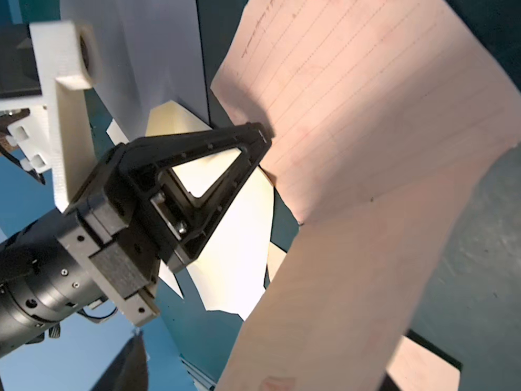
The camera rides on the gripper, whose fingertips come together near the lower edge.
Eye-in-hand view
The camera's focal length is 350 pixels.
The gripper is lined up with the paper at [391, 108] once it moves 60 mm right and 42 mm up.
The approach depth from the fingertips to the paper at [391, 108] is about 70 mm.
